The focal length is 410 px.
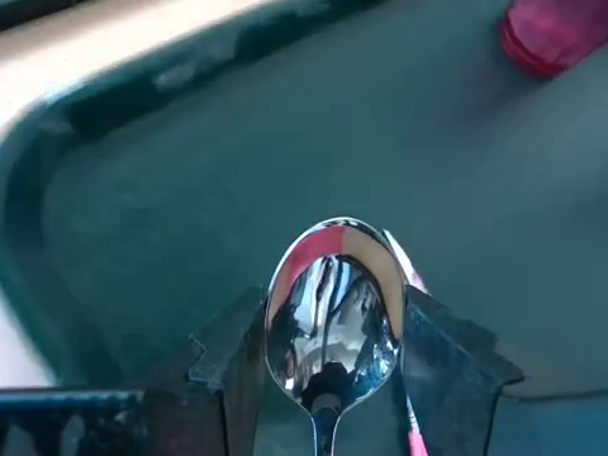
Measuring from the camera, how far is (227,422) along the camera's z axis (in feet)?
0.202

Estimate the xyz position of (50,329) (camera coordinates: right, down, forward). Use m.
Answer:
(-0.102, 0.041, 0.161)

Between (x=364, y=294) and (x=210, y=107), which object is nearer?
(x=364, y=294)

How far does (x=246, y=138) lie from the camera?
22.2 cm

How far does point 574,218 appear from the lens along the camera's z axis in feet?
0.838

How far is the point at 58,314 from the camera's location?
6.63 inches

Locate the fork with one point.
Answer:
(416, 438)

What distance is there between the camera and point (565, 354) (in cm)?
22.8

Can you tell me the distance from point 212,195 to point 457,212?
0.139 meters

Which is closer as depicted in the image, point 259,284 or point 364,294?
point 364,294

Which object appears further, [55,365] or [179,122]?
[179,122]

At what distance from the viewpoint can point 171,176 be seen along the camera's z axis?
207 mm

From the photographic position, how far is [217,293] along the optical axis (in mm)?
196

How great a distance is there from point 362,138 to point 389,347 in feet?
0.548

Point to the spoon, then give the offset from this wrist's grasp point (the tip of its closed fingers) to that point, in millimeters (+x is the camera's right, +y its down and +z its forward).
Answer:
(329, 312), offset (-2, -2, -20)

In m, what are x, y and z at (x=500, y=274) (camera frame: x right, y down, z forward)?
(0.111, 0.026, 0.233)

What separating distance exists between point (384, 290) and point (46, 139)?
0.580 ft

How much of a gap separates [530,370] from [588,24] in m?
0.271

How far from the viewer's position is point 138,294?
18.7 cm
